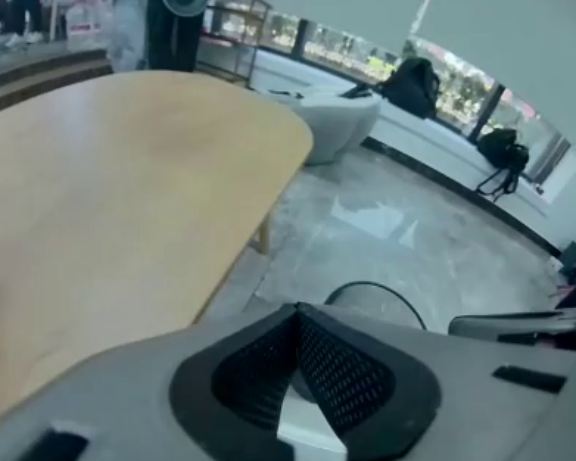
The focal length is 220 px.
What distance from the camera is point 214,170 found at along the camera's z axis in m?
0.24

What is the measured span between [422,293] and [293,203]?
0.61 metres

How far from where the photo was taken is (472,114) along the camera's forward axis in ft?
4.25

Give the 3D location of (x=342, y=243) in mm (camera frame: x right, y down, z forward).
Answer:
(206, 53, 833)

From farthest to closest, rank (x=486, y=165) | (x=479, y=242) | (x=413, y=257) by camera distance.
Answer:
(x=486, y=165) → (x=479, y=242) → (x=413, y=257)

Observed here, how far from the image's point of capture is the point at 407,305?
1.348ft

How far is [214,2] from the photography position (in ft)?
4.18

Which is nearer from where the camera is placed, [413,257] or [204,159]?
[204,159]

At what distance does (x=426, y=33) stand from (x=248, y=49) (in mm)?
1338

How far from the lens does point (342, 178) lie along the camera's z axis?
1.15 metres

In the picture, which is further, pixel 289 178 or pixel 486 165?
pixel 486 165

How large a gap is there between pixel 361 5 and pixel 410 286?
1.81 m

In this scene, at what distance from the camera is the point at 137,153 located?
0.22 meters

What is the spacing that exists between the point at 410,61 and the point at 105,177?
1.85m

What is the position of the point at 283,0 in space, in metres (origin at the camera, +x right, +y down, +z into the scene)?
(-0.034, -1.754, 1.159)

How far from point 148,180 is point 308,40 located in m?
1.91

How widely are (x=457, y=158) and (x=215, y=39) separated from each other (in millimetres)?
2075

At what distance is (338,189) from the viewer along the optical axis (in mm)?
1068

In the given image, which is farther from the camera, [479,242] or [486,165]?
[486,165]

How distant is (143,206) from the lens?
177 mm

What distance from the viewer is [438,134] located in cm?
133.5

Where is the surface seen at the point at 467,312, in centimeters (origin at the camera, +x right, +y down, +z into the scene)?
(72.2, 36.2, 75.3)

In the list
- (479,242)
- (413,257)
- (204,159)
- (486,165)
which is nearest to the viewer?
(204,159)
